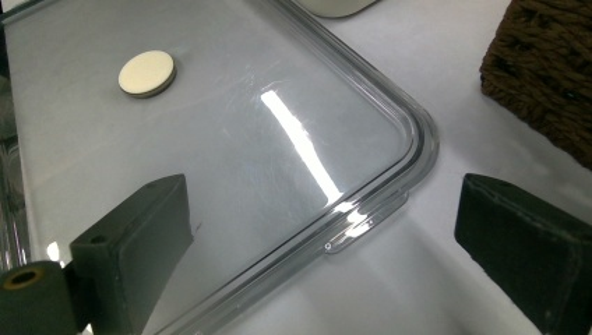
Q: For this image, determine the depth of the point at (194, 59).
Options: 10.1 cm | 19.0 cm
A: 19.0 cm
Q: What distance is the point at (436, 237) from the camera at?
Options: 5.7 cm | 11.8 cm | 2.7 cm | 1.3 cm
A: 11.8 cm
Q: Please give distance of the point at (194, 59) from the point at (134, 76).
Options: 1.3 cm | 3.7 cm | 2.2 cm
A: 3.7 cm
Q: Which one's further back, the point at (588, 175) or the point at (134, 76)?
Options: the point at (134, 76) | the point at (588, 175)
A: the point at (134, 76)
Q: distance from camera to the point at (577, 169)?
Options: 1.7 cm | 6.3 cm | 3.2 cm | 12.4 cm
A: 12.4 cm
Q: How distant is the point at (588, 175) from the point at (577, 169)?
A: 0.4 cm.
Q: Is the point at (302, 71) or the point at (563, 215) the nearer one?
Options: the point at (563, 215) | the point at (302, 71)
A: the point at (563, 215)
